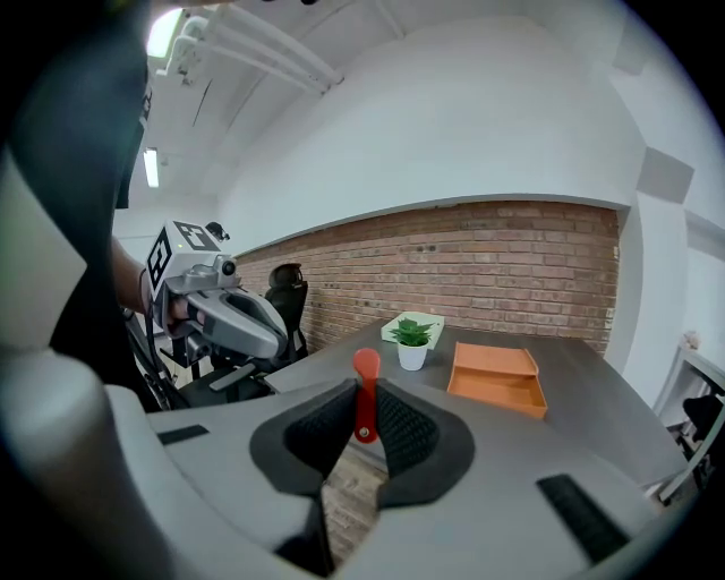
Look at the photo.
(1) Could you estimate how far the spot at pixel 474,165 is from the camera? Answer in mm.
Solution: 637
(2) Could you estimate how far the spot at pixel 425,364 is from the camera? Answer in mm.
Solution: 591
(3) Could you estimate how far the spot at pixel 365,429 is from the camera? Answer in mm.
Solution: 102
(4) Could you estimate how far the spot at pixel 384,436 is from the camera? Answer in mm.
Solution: 92
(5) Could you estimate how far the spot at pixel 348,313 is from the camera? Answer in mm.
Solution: 1378
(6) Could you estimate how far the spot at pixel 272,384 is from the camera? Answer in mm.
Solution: 475
